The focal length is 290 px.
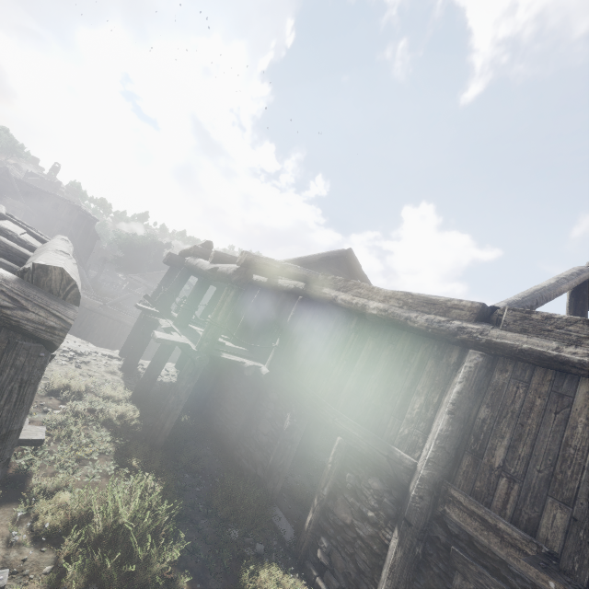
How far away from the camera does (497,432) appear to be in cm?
420

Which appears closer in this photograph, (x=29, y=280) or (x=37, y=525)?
(x=29, y=280)

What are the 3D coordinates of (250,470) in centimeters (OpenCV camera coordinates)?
(-106, 426, 712)

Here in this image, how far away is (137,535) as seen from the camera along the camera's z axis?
160 inches

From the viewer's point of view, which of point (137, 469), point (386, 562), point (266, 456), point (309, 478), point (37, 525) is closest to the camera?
point (37, 525)

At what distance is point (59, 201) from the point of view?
42281 mm

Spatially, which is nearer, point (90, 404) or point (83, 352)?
point (90, 404)

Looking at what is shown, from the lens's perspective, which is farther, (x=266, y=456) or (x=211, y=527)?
(x=266, y=456)

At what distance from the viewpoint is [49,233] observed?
137ft

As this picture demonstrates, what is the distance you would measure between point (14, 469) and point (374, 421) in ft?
20.0

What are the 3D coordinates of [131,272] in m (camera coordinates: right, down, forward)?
(-30.11, -3.99, 54.28)

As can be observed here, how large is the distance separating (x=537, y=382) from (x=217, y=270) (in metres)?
7.06

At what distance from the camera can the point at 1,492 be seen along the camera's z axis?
4297mm

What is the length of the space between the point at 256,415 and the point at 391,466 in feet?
13.4

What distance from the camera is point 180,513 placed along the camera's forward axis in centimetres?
529

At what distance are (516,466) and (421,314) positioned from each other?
272cm

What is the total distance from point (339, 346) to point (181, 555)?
4642 mm

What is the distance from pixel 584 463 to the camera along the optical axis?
351 cm

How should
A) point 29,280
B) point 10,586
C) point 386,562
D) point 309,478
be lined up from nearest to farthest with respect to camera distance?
point 29,280 < point 10,586 < point 386,562 < point 309,478

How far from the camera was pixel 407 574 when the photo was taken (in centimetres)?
414

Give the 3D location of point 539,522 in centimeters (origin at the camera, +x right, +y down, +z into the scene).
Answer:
(298, 277, 358)

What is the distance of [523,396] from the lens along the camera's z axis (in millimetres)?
4188

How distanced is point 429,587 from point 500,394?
2.80 metres
